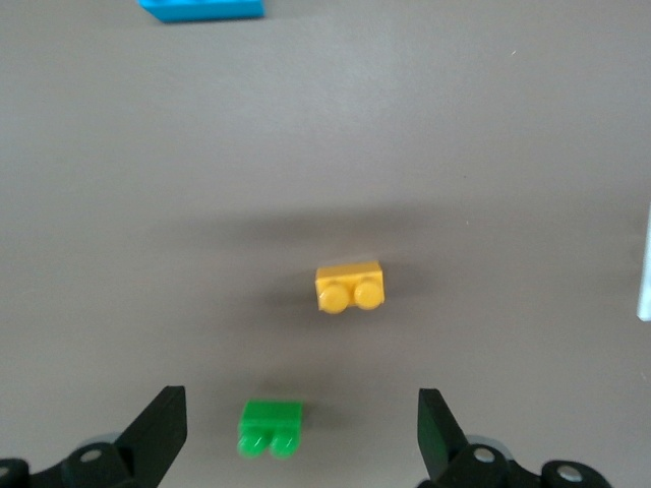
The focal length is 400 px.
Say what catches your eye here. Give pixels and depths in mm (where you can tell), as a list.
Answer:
- blue brick (201, 8)
- yellow block (351, 289): 370 mm
- green brick (272, 427): 409 mm

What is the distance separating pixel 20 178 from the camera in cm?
37.7

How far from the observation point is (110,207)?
38.6 cm

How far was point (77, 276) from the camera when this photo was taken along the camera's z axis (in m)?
0.40

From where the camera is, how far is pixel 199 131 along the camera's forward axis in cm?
37.0

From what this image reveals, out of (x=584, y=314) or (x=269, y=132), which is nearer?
(x=269, y=132)

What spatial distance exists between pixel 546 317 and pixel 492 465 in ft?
1.24

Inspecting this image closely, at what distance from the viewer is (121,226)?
15.39 inches

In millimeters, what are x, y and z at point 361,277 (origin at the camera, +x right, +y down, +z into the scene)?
(31, 27, 369)

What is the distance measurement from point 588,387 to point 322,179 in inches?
15.09

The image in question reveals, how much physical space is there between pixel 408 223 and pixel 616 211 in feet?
0.70

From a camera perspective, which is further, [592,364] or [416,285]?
[592,364]

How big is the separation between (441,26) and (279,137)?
0.18 metres

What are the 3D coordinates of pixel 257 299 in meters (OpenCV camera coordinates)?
(-0.074, 0.053, 0.413)

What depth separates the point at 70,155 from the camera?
1.223 feet

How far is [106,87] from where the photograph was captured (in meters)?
0.36

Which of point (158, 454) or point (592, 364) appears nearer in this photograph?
point (158, 454)

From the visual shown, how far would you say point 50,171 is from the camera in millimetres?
376
